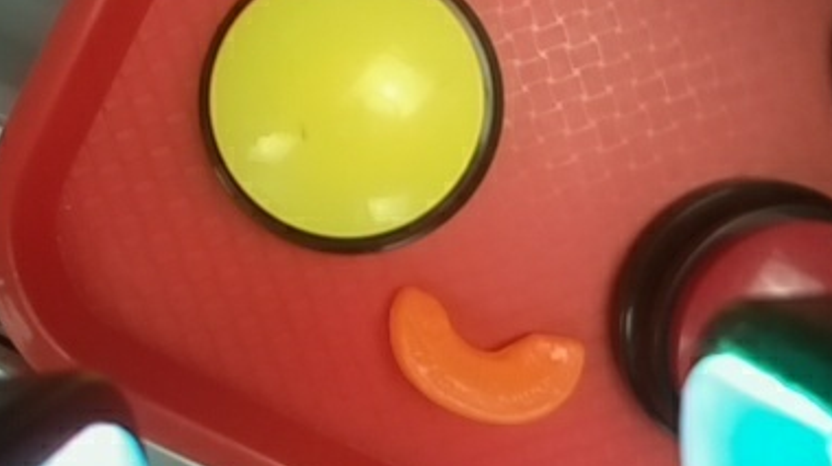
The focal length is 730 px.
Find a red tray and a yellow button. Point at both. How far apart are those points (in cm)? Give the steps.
Red tray: pixel (112, 167), depth ≈ 21.1 cm
Yellow button: pixel (349, 97), depth ≈ 17.7 cm
Offset across the image ≈ 7.6 cm
Depth offset = 21.1 - 17.7 = 3.4 cm
Distance = sqrt(offset across the image^2 + depth offset^2) = sqrt(7.6^2 + 3.4^2) = 8.3 cm
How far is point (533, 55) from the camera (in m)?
0.216
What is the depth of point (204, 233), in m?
0.214
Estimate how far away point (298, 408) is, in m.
0.219
